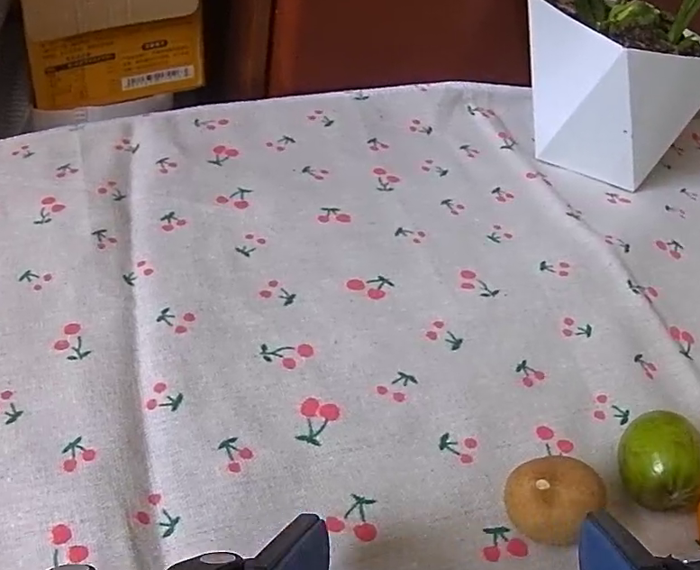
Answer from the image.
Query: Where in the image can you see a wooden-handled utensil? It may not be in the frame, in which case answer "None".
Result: None
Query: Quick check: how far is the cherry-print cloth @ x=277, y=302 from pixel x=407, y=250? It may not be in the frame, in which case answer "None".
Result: 6.2 centimetres
